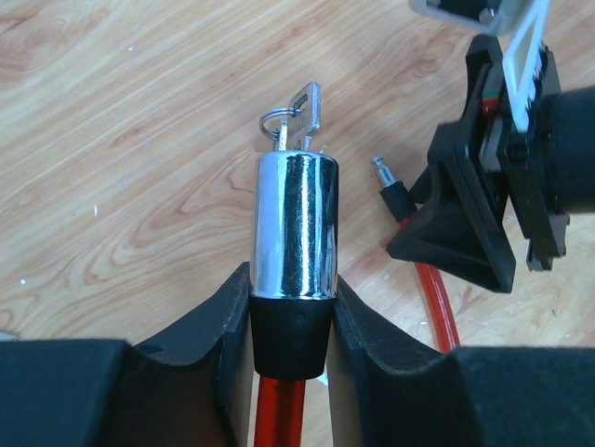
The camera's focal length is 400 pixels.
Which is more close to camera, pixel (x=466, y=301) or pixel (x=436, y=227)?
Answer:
The closer one is pixel (x=436, y=227).
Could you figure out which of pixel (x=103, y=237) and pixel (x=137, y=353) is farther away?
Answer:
Pixel (x=103, y=237) sits farther back.
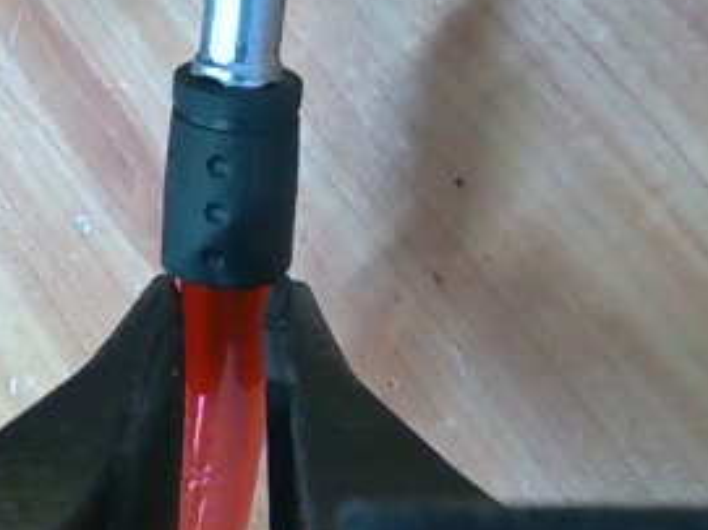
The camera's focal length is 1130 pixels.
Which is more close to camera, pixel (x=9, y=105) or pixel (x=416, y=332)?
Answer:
The closer one is pixel (x=416, y=332).
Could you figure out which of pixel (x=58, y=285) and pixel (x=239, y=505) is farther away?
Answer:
Pixel (x=58, y=285) sits farther back.
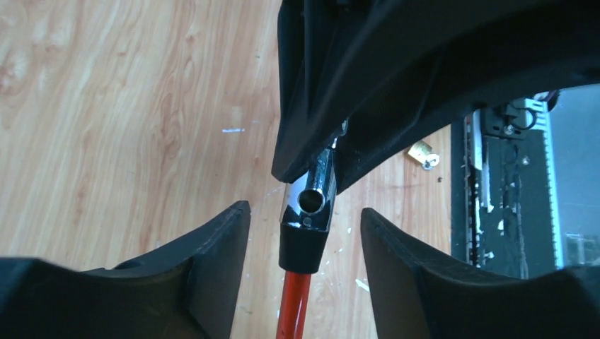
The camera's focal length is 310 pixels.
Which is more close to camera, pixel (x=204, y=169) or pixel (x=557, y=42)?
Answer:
The closer one is pixel (x=557, y=42).
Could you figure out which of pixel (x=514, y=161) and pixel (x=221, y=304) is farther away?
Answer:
Pixel (x=514, y=161) sits farther back.
